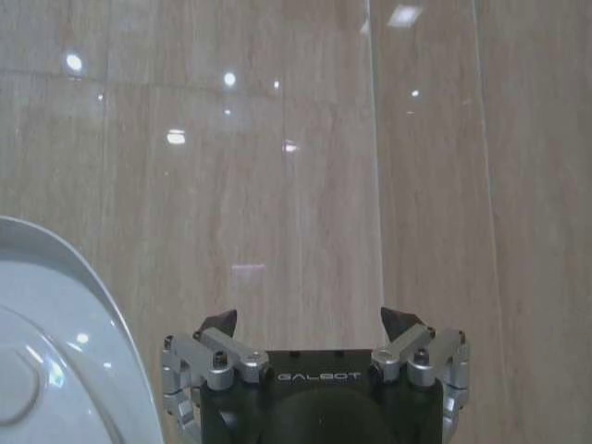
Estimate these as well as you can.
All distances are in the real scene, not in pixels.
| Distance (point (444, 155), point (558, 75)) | 148 mm |
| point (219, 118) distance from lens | 526 mm |
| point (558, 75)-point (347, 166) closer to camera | point (558, 75) |
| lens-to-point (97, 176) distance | 471 mm |
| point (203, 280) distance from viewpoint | 494 mm |
